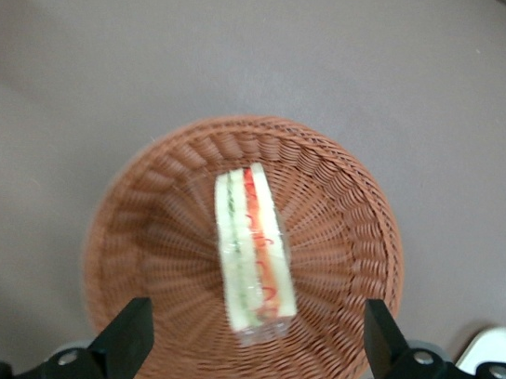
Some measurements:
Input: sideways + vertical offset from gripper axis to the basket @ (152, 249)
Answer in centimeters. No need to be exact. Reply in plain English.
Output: Aligning the claw with the basket @ (152, 249) in the gripper frame takes 12 cm left and 4 cm down.
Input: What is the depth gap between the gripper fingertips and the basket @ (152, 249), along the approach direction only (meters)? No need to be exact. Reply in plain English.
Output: The basket @ (152, 249) lies ahead of the gripper tips, along the gripper axis, by 0.20 m.
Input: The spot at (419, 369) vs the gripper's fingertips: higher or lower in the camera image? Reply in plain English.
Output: The spot at (419, 369) is lower in the camera image.
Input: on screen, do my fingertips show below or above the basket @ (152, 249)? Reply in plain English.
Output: The fingertips appear below the basket @ (152, 249) in the picture.
